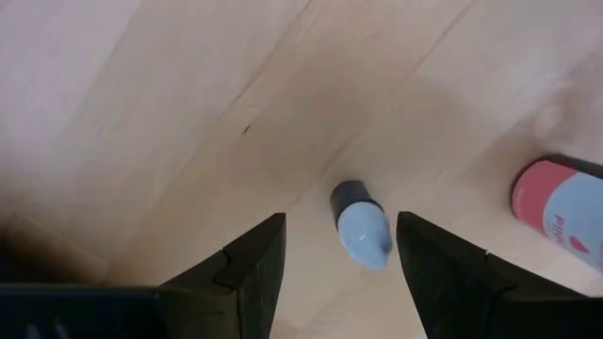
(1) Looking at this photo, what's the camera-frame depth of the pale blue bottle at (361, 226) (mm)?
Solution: 107 millimetres
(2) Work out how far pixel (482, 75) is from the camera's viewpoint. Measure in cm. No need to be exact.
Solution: 12 centimetres
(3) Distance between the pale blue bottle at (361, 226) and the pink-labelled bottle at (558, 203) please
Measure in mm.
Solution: 77 millimetres
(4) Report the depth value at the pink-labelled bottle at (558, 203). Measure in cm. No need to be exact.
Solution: 11 centimetres
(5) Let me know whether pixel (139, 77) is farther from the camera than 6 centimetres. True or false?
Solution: true
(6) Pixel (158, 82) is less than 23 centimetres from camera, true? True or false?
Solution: true
